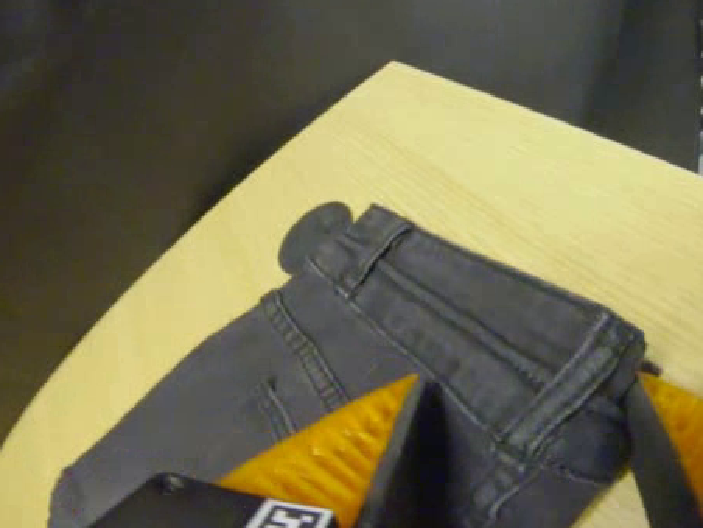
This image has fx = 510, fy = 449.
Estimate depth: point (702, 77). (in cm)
46.2
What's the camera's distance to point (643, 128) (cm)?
47.0
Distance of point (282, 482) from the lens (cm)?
9.7
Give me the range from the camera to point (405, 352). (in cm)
16.8
